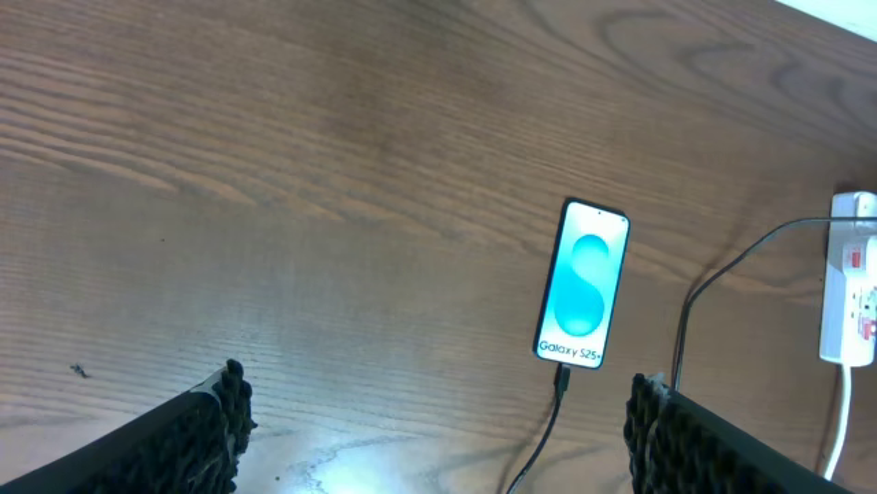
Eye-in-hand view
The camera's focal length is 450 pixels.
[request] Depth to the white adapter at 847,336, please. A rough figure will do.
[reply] 0.51 metres.
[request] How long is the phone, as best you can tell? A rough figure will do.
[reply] 0.16 metres.
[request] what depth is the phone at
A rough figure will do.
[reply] 0.44 metres.
